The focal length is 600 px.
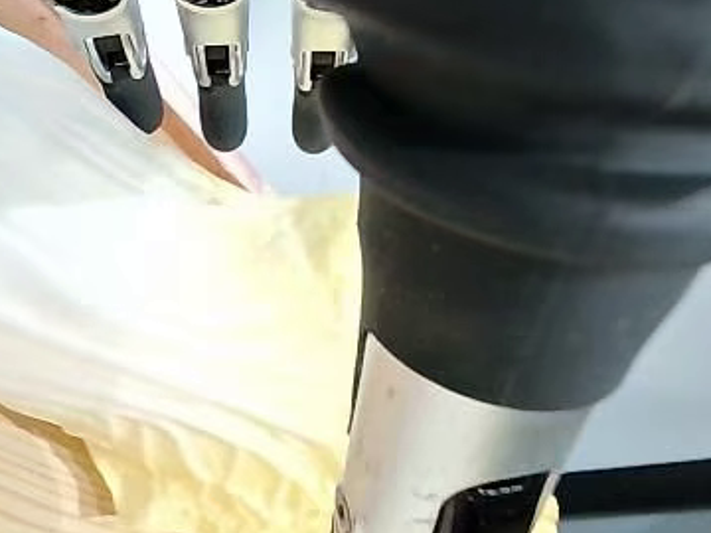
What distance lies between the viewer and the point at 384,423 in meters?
0.081

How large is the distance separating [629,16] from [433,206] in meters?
0.021

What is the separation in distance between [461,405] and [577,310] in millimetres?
19

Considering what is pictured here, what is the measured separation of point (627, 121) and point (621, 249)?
12 mm

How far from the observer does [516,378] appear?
70 mm

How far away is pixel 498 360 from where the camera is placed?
6.8 cm

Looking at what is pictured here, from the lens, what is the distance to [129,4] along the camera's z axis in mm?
137

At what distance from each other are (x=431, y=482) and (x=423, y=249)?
3.6 cm

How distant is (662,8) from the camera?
0.047 metres

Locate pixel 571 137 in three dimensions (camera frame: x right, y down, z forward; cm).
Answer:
(1.8, -1.1, 5.3)

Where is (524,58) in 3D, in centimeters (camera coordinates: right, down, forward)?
(1.3, -1.6, 4.9)

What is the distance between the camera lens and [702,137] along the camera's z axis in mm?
54

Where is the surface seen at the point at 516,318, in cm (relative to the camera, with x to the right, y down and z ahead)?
(1.7, 0.6, 6.5)

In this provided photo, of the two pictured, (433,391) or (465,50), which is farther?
(433,391)

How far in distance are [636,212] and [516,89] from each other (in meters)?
0.016

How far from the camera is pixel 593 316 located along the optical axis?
0.213 feet

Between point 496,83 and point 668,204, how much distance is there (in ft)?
0.066

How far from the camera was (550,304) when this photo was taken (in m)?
0.064

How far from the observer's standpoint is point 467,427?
75 mm
